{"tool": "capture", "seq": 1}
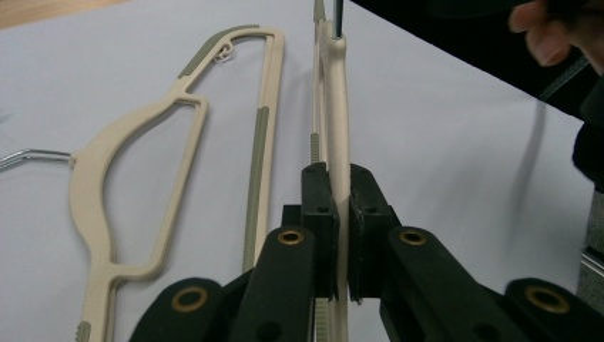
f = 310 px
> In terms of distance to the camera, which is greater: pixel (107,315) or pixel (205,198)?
I think pixel (205,198).
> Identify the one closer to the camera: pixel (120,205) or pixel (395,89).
Pixel (120,205), it seems.
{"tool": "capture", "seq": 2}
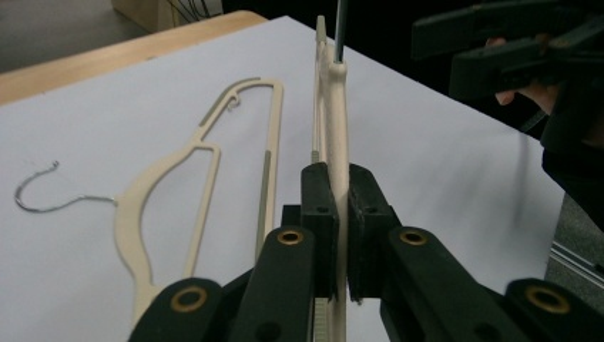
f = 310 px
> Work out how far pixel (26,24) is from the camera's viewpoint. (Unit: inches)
59.6 inches.
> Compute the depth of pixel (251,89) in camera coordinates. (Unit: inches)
About 15.6 inches from the camera.
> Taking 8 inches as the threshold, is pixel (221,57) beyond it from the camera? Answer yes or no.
Yes.
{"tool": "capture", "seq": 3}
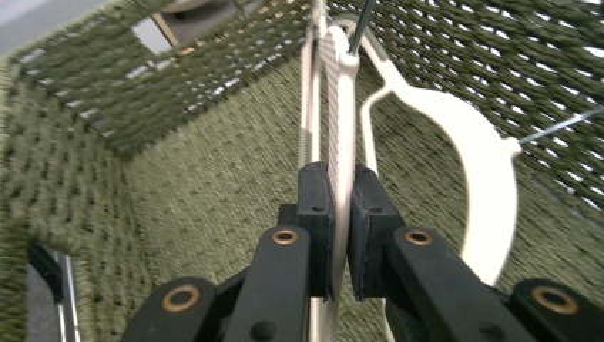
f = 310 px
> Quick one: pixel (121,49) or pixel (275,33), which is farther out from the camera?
Farther: pixel (275,33)
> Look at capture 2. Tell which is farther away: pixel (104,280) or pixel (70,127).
Pixel (70,127) sits farther back.
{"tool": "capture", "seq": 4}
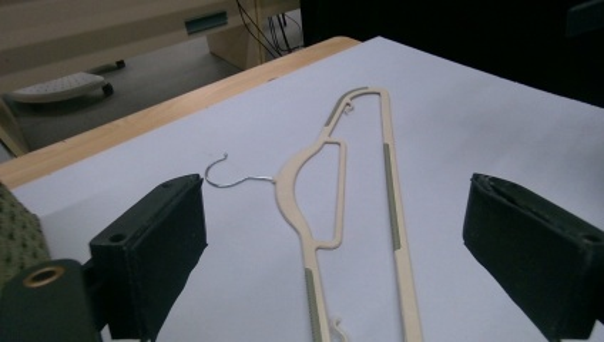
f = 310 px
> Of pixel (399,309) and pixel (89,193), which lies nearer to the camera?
It's pixel (399,309).
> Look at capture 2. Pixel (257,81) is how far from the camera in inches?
About 15.9 inches.
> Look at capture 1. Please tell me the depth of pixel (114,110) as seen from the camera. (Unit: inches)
That's 9.6 inches.
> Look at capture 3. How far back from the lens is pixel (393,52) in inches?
Looks like 10.1 inches.
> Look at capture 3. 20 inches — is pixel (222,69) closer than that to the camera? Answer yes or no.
Yes.
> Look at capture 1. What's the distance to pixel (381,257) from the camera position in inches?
I'd estimate 3.1 inches.
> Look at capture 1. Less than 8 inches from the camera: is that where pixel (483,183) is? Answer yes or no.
No.
